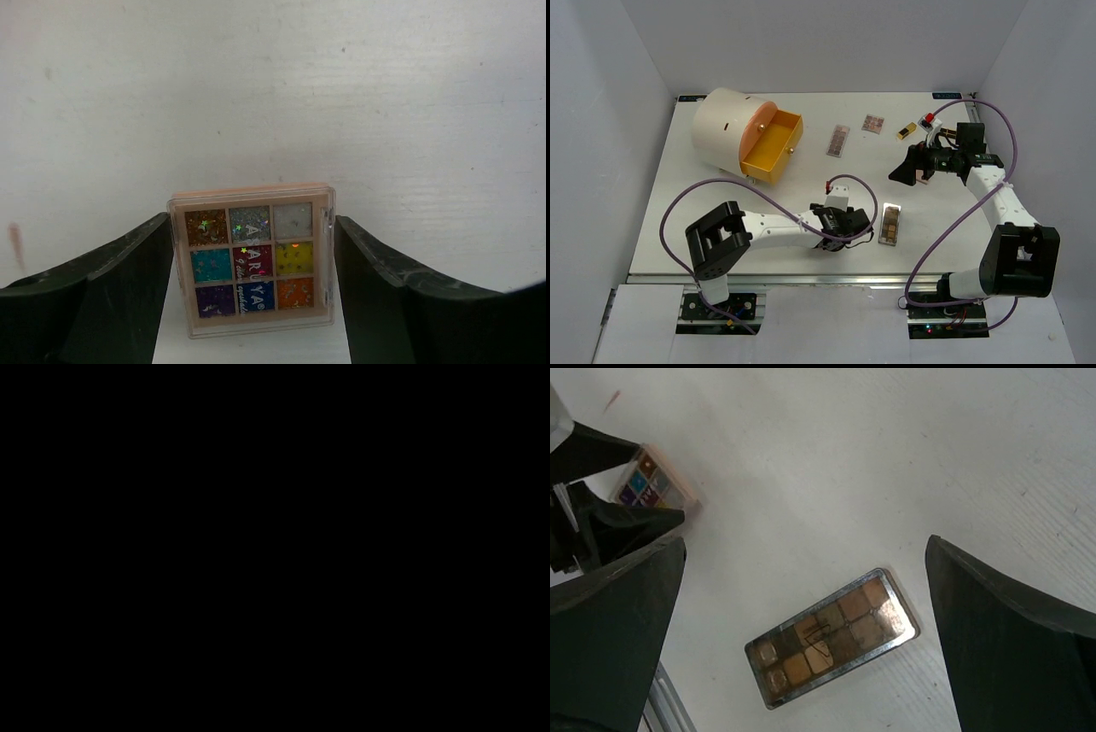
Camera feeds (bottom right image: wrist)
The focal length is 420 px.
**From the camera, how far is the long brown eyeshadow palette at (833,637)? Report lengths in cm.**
Somewhere near 30 cm.

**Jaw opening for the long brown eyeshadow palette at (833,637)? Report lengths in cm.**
5 cm wide.

